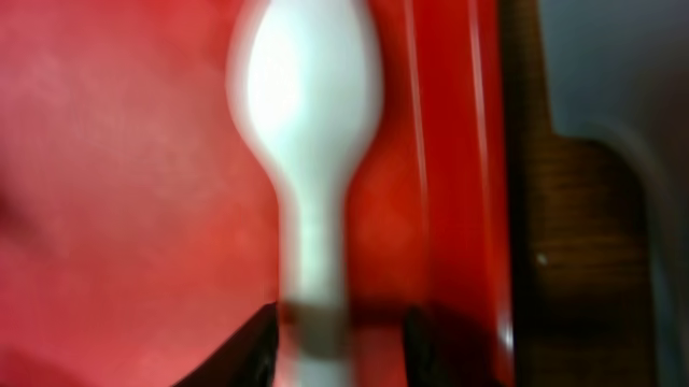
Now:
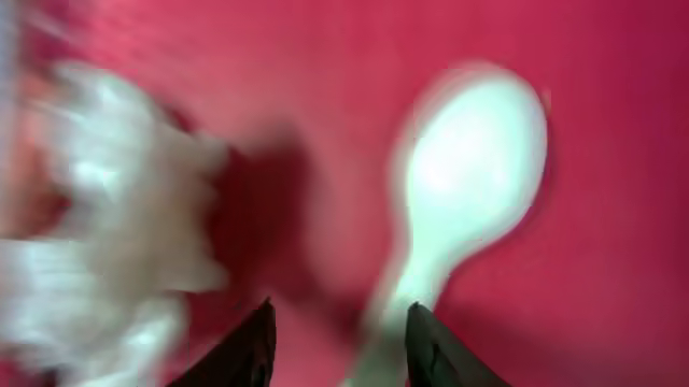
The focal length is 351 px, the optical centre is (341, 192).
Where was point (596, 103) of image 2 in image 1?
out of view
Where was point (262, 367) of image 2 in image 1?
on the gripper
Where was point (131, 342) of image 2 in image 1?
out of view
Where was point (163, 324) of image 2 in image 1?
out of view
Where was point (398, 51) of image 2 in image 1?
out of view
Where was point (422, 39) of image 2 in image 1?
out of view
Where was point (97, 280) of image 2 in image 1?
out of view
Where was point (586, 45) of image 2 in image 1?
out of view
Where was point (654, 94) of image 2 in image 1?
out of view
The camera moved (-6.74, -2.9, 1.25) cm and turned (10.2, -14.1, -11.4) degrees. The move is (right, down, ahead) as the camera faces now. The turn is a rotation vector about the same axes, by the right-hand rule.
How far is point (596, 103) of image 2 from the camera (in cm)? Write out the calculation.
Same point in image 1: out of view, so can't triangulate
Depth ≈ 9.3 cm
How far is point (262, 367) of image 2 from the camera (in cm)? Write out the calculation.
Same point in image 1: it moves with the camera, so can't triangulate
Depth ≈ 8.0 cm
